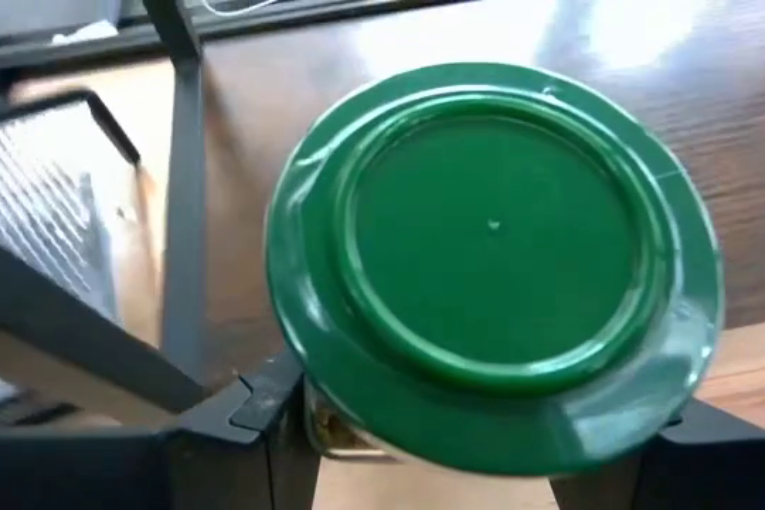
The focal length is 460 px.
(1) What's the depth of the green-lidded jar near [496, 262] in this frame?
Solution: Relative to the camera, the green-lidded jar near [496, 262] sits at a depth of 6.2 centimeters.
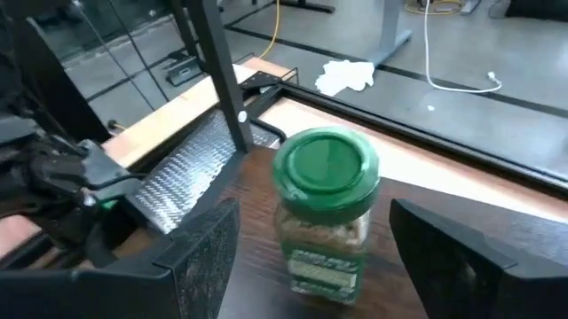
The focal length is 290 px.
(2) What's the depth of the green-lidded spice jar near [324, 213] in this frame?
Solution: Relative to the camera, the green-lidded spice jar near [324, 213] sits at a depth of 10.7 centimeters.
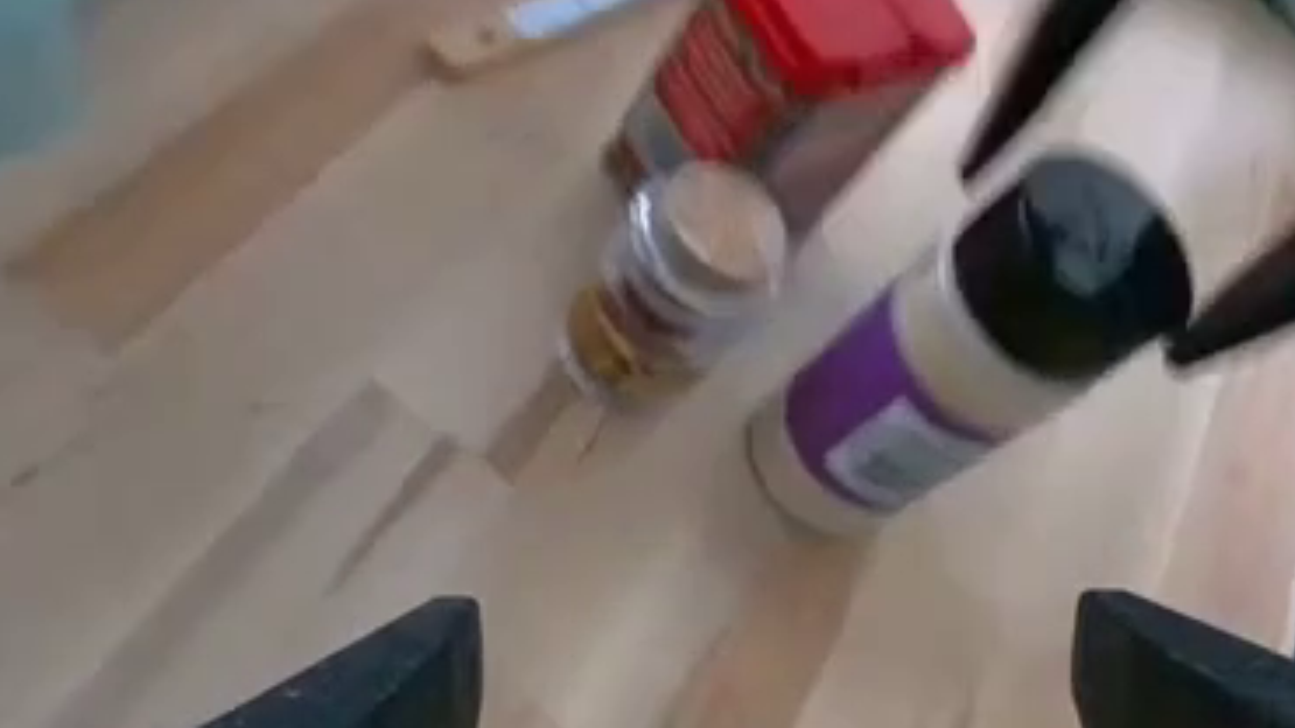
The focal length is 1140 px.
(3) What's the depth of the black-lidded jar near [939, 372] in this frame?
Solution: Relative to the camera, the black-lidded jar near [939, 372] sits at a depth of 24.0 centimeters.
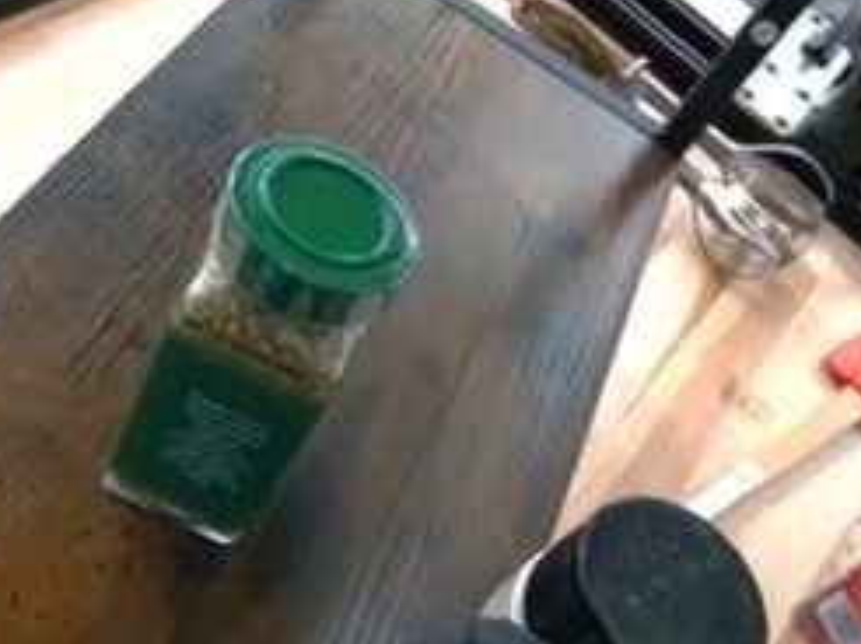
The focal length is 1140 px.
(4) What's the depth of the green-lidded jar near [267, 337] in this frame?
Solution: Relative to the camera, the green-lidded jar near [267, 337] sits at a depth of 24.9 centimeters.
